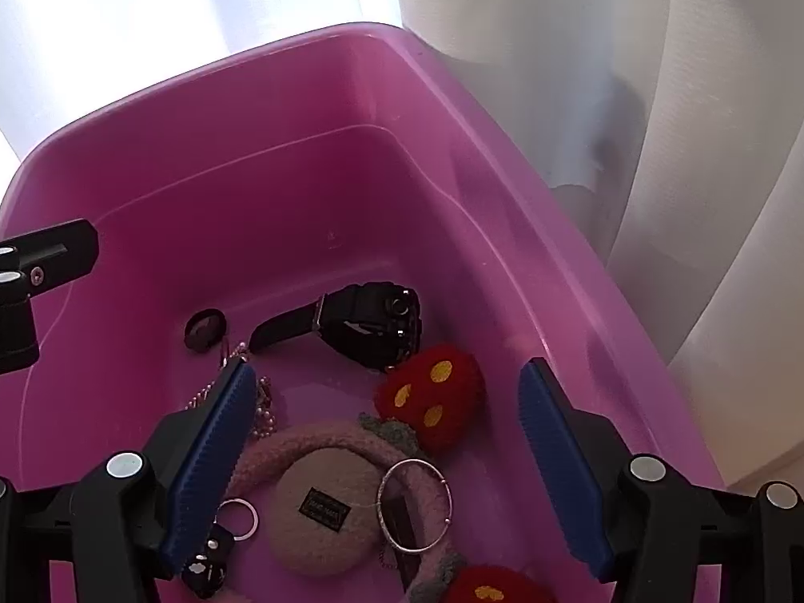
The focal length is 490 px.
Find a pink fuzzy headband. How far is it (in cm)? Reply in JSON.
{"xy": [305, 446], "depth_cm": 27.1}
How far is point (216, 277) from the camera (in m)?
0.364
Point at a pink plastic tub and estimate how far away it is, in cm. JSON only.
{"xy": [65, 206], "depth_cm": 28.1}
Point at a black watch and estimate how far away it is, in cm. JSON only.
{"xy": [361, 322], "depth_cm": 28.4}
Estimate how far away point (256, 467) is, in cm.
26.9
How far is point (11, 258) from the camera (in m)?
0.147
